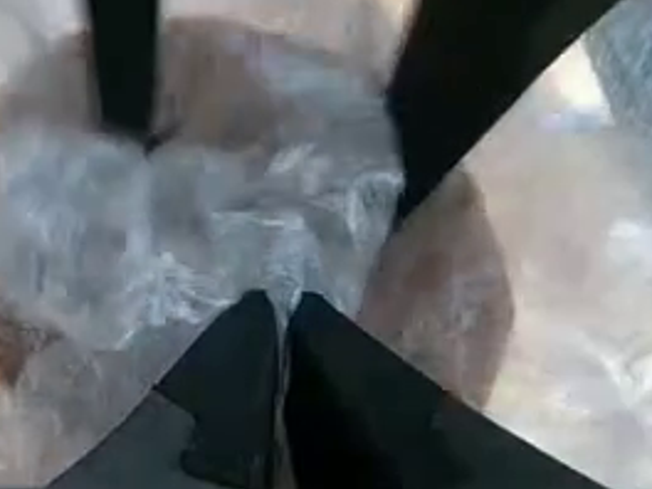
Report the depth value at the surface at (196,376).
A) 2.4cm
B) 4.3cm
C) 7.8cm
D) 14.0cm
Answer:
C) 7.8cm
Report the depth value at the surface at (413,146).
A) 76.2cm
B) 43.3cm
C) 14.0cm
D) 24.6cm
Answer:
C) 14.0cm
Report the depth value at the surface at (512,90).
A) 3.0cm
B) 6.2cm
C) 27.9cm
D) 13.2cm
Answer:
D) 13.2cm
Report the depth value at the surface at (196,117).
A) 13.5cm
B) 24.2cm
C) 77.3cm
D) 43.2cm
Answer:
A) 13.5cm
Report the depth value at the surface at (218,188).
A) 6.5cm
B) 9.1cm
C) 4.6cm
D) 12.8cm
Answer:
D) 12.8cm
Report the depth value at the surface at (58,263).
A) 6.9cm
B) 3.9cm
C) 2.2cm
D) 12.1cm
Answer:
D) 12.1cm
